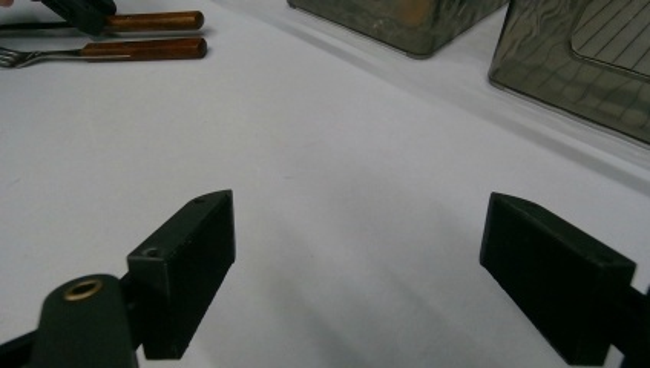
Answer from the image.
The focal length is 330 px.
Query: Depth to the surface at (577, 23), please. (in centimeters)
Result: 15.2
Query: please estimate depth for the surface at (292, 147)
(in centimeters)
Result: 17.9
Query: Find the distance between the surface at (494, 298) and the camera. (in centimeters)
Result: 12.1
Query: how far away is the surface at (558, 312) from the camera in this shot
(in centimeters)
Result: 7.2
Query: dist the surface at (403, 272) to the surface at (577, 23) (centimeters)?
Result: 13.9
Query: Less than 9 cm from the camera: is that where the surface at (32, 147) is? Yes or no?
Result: no
